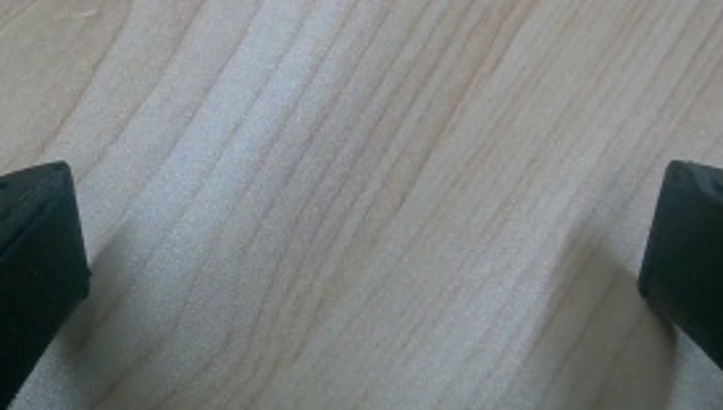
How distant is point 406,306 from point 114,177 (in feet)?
0.188

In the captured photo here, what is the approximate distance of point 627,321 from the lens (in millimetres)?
100

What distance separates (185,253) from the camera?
98mm

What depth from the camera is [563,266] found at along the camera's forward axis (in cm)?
10.2

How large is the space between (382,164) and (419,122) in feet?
0.038

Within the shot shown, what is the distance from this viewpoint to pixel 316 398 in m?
0.091

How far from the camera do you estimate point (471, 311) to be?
0.322 ft

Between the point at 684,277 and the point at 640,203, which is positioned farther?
the point at 640,203

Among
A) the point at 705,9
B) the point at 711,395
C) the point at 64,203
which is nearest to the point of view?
the point at 64,203

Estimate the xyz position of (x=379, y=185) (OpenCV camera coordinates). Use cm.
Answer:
(0.3, -0.4, 10.5)

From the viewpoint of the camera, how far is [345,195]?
0.103m

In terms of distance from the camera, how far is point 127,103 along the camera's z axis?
10.7 cm

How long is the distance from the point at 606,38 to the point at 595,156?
27 mm

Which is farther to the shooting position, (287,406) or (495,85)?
(495,85)

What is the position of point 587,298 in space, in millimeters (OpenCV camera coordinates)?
(38, 16, 101)

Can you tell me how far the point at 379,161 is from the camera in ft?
0.349

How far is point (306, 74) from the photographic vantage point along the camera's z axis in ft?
0.366

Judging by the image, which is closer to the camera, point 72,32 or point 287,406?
point 287,406

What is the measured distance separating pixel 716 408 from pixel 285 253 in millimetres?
74

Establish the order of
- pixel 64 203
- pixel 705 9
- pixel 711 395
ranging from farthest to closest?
pixel 705 9, pixel 711 395, pixel 64 203

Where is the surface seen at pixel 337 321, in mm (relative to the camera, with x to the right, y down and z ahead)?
(-4, 19, 96)

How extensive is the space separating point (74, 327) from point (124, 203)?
0.023 meters

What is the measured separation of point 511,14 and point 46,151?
0.096 metres
